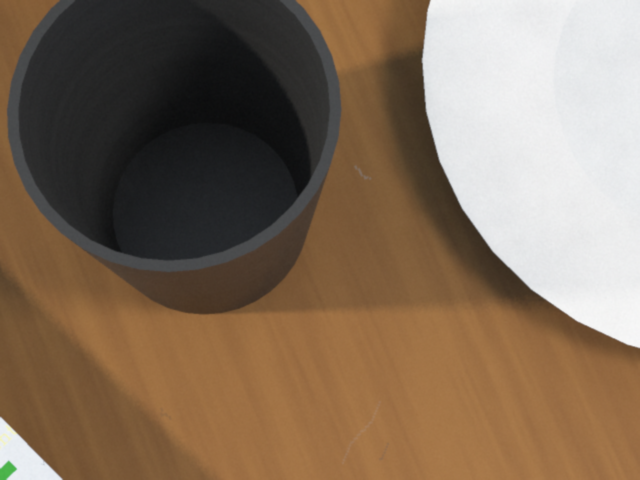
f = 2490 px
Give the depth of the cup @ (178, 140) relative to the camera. approx. 754 mm
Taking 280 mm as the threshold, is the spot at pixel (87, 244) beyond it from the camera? yes
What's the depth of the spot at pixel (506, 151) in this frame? approx. 740 mm
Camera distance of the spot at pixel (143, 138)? approx. 750 mm
